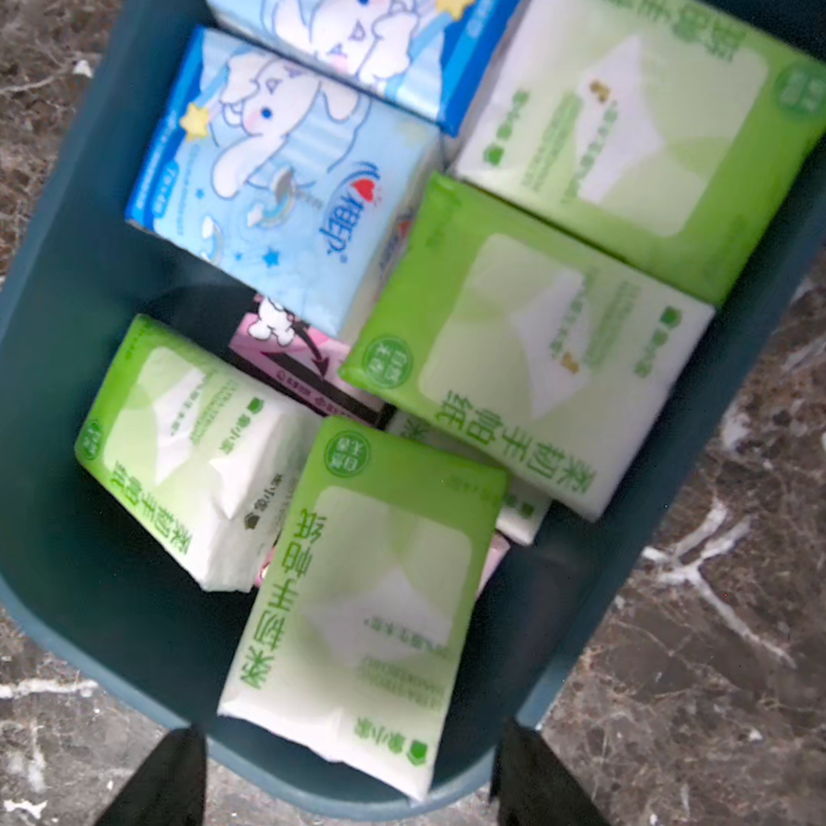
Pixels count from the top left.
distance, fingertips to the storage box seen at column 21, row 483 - 11cm
